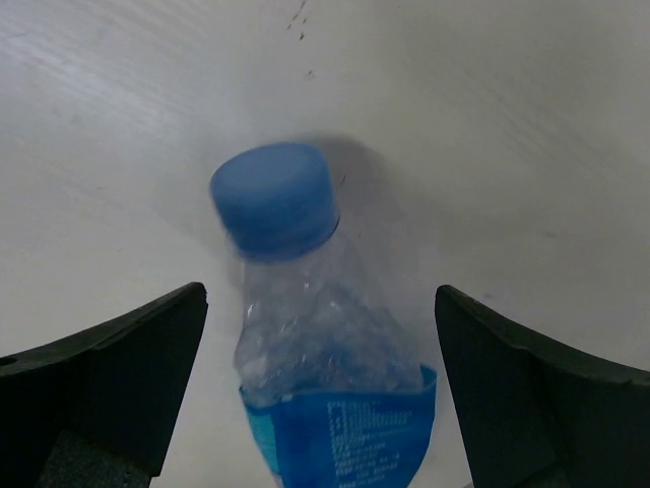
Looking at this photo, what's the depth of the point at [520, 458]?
About 8.0 centimetres
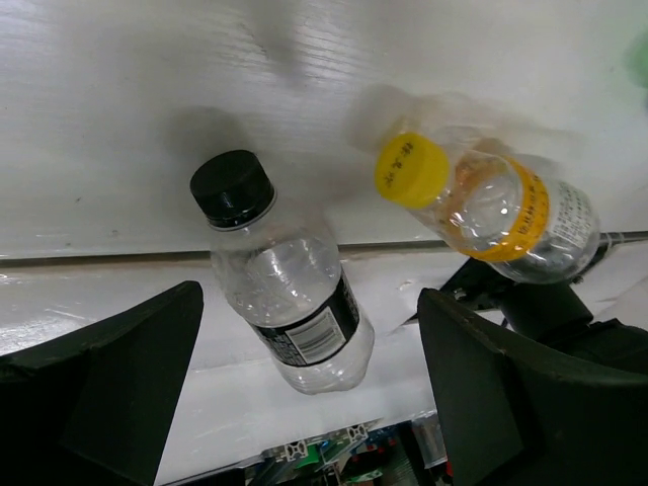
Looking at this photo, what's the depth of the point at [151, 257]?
About 20.5 centimetres
